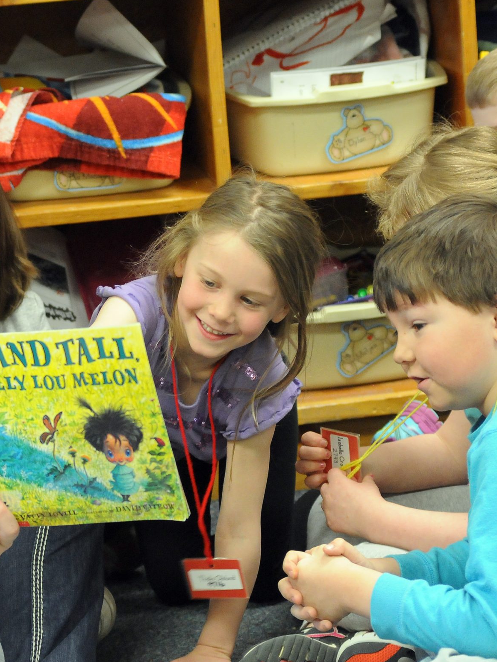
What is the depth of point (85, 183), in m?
3.960
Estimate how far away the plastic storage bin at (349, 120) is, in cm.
400.9
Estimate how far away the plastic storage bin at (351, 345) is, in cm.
410.0
